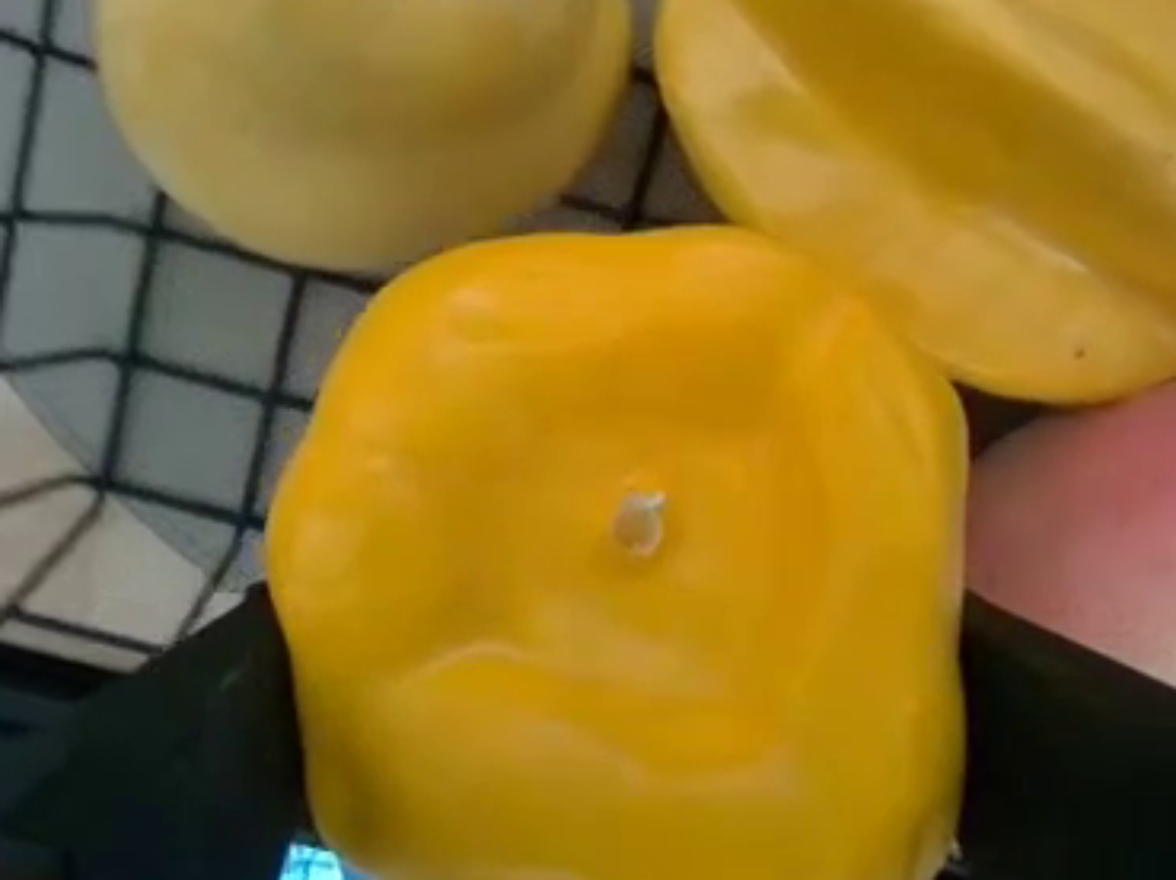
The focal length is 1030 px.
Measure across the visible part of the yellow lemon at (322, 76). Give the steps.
Physical size ≈ 7.4 cm
Edge pixels: (100, 76), (626, 76)
Size in pixels = 626 - 100 = 526 px
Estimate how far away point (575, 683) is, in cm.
9.1
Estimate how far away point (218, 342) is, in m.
0.199
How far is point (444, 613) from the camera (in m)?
0.091
